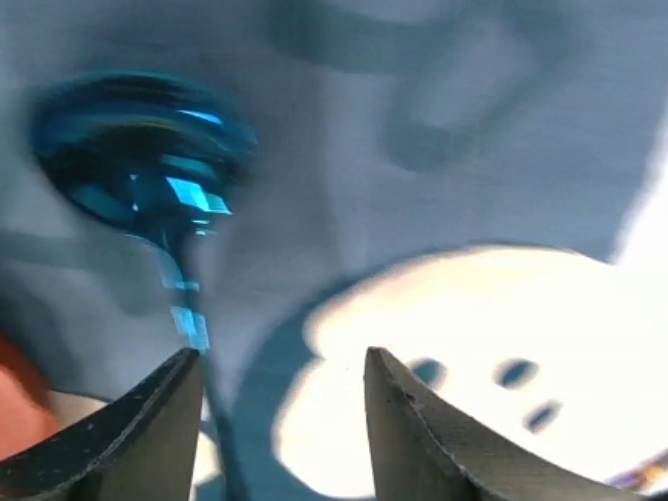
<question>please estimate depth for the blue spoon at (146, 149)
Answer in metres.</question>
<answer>Around 0.124 metres.</answer>
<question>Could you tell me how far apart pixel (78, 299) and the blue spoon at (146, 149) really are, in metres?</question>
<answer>About 0.047 metres, straight-line.</answer>
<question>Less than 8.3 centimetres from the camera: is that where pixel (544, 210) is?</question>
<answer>no</answer>
